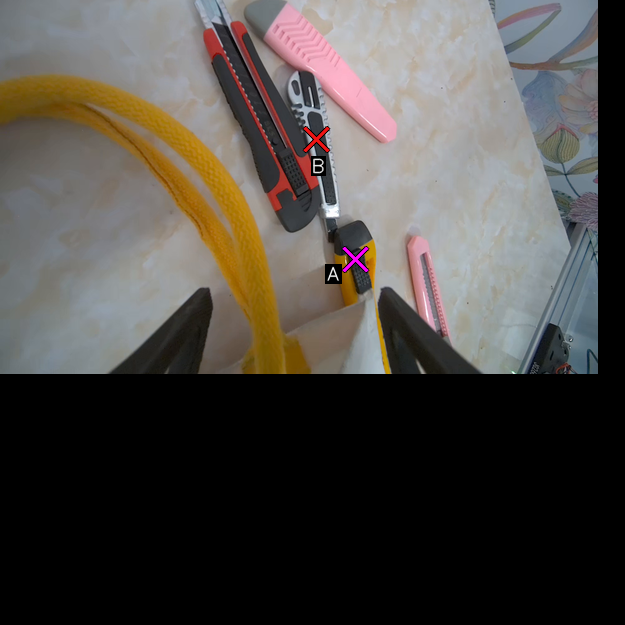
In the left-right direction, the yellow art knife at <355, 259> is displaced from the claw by 0.05 meters right.
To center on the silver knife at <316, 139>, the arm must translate right.
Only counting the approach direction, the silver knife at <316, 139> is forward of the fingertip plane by 0.10 meters.
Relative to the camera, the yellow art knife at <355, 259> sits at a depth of 0.17 meters.
